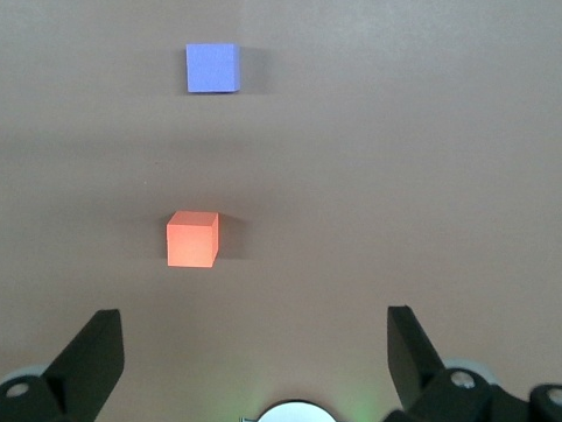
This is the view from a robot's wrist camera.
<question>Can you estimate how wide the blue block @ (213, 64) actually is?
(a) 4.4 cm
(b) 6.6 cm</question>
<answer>b</answer>
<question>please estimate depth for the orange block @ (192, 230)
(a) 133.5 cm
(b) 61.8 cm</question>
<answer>b</answer>
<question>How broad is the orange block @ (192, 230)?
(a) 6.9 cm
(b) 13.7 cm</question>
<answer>a</answer>
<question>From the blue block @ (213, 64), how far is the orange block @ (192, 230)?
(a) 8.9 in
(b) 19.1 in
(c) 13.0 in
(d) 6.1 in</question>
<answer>a</answer>
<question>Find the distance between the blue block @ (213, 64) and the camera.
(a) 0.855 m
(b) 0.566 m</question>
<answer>b</answer>
